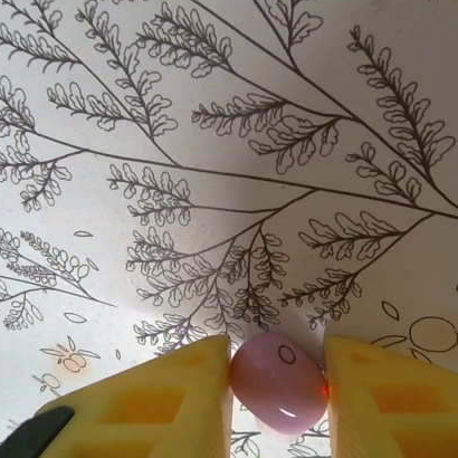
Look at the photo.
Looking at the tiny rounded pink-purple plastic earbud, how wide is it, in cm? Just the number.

2.2

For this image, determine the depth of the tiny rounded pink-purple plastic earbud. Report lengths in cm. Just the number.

8.8

